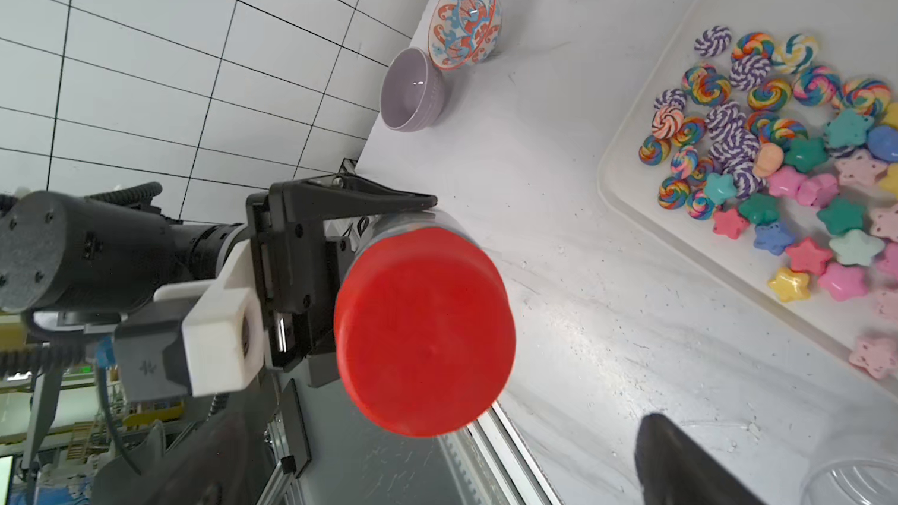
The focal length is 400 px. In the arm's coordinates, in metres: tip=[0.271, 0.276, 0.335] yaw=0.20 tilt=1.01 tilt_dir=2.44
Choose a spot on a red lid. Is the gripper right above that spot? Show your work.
Red lid: pixel (424, 319)
Where the gripper would land: (725, 360)
Error right in the image ≈ -0.029 m
Error up in the image ≈ 0.025 m
Image right, in the arm's axes = (cos(yaw), sin(yaw)) = (cos(0.20), sin(0.20)) = (0.980, 0.199)
Image up, in the arm's axes = (-sin(yaw), cos(yaw)) = (-0.199, 0.980)
Move = error right × image right + error up × image up = -0.029 × (0.980, 0.199) + 0.025 × (-0.199, 0.980) = (-0.033, 0.019) m
Goal = tip + move = (0.271, 0.276) + (-0.033, 0.019) = (0.238, 0.295) m
Distance to move = √((-0.033)² + 0.019²) = 0.038 m
Lined up (within 0.02 m)? 0.038 ≥ 0.02, so no
